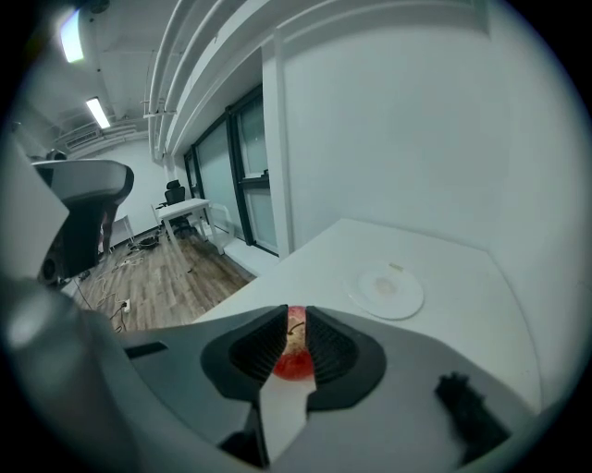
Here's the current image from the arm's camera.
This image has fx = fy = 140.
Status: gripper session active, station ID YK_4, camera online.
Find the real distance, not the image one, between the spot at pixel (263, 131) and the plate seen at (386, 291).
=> ~55.6 in
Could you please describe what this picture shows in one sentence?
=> A wide-angle view from a gripper shows its dark jaws around a red and yellowish object, in front of a white table with a white plate on it, with a wood-look floor, desk and windows in the background.
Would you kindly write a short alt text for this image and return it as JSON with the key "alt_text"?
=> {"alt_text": "Fisheye view of a gripper near a white table in a bright room with windows"}
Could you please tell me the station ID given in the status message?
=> The station ID is YK_4.
